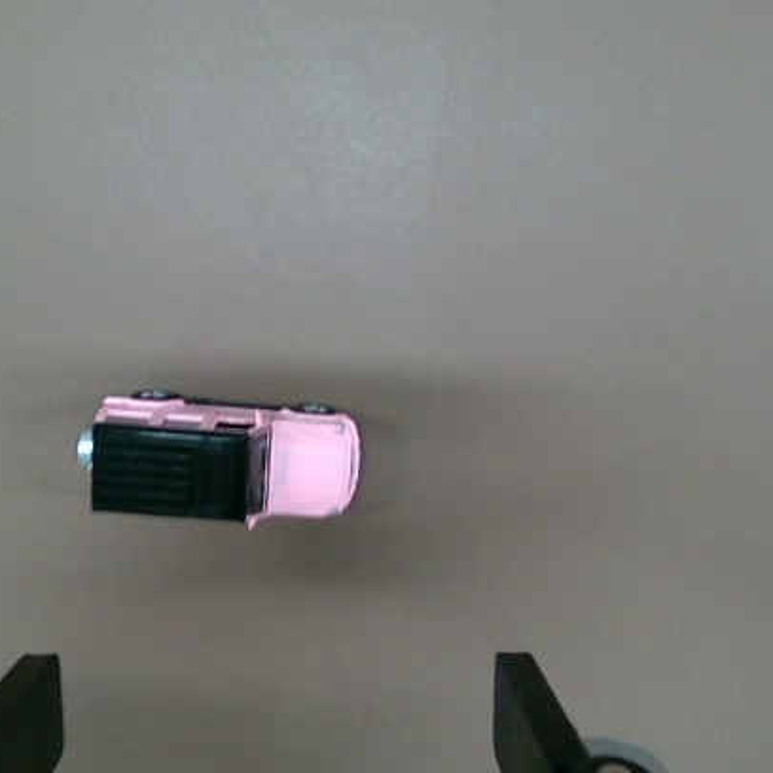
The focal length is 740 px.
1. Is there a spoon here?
No, there is no spoon in view.
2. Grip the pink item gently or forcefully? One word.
Gently
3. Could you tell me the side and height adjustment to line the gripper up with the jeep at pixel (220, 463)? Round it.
4 centimeters to the left, then 1 centimeter up
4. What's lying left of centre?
It is a pink toy jeep with a black roof.
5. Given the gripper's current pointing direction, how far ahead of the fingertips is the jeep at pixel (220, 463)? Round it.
17 centimeters
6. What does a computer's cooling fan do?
It moves air to carry heat away from the computer's parts.
